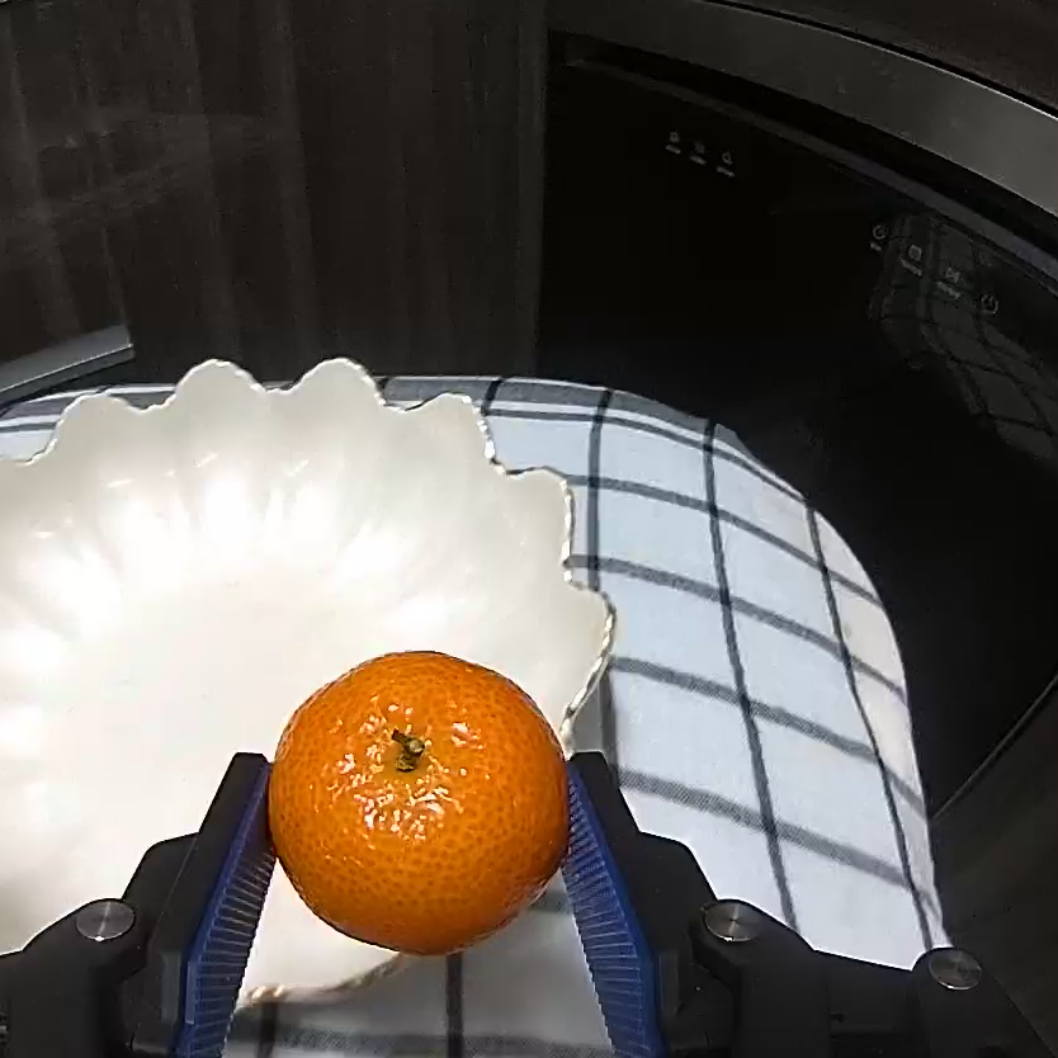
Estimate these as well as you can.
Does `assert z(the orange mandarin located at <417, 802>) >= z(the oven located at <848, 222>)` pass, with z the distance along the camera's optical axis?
No
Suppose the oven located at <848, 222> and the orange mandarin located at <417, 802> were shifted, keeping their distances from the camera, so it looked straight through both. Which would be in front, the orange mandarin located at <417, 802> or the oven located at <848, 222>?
The orange mandarin
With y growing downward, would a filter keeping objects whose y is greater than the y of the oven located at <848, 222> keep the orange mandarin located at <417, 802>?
Yes
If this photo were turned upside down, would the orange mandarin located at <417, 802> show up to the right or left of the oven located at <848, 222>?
Right
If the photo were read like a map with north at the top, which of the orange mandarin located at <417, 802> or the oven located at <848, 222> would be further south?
The orange mandarin
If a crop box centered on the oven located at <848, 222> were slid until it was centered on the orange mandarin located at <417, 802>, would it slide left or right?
Left
